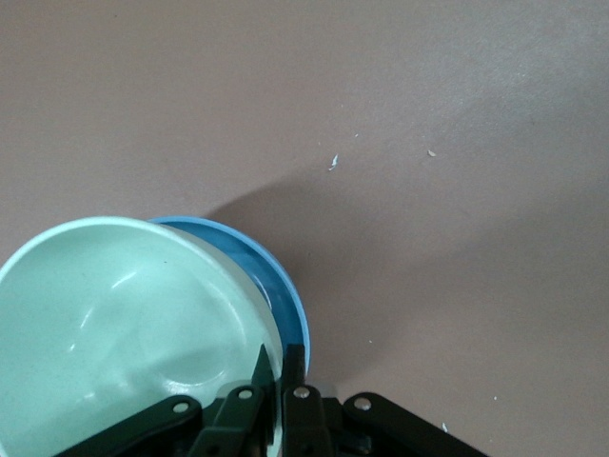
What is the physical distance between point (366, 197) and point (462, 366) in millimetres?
123

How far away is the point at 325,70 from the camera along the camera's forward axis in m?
0.220

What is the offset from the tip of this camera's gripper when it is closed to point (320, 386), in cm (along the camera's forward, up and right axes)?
(7.9, -4.3, 2.0)

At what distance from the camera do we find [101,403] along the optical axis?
17.6cm

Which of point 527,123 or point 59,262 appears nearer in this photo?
point 59,262

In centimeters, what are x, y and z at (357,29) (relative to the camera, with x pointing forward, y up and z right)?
(21.6, 11.8, 3.0)

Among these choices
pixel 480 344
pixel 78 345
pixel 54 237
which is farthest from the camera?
pixel 480 344

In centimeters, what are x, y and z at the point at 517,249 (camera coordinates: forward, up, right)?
(22.1, -1.2, 12.7)

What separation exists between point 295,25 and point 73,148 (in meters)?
0.165

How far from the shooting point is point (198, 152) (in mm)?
235

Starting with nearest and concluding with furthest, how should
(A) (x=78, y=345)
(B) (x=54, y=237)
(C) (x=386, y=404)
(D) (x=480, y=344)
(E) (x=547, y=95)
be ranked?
1. (C) (x=386, y=404)
2. (B) (x=54, y=237)
3. (A) (x=78, y=345)
4. (E) (x=547, y=95)
5. (D) (x=480, y=344)

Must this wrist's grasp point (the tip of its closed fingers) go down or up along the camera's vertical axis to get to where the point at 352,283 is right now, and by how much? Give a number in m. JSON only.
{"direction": "up", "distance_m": 0.026}

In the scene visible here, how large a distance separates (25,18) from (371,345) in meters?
0.307

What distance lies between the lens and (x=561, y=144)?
211 millimetres

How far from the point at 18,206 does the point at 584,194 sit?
365 mm

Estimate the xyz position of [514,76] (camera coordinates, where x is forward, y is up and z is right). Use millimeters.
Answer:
(210, 88, 119)

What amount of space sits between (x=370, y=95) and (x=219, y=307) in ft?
0.488

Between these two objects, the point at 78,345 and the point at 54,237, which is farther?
the point at 78,345

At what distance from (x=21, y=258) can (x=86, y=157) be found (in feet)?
0.410

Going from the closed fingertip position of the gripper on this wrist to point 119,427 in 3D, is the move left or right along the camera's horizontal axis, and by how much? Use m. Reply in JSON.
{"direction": "left", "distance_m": 0.041}

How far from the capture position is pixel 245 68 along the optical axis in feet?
0.739

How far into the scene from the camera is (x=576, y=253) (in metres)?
0.217

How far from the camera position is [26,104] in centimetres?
24.3

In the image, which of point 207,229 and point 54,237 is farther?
point 207,229

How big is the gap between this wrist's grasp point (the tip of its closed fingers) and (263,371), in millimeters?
30

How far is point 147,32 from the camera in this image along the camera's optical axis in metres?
0.229

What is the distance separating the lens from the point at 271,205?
0.234 metres
